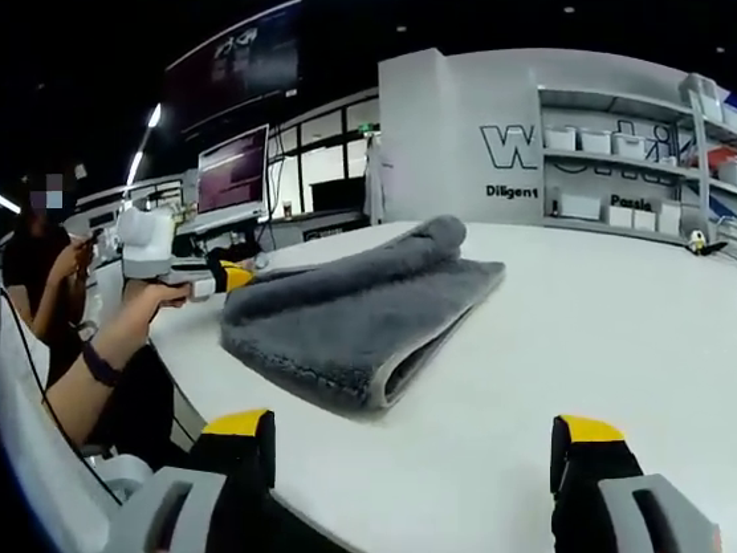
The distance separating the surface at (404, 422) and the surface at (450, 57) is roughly 342 centimetres.
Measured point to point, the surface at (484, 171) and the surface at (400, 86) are 132 centimetres apart.
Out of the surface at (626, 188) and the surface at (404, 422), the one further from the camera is the surface at (626, 188).
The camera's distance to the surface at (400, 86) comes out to 254 centimetres.
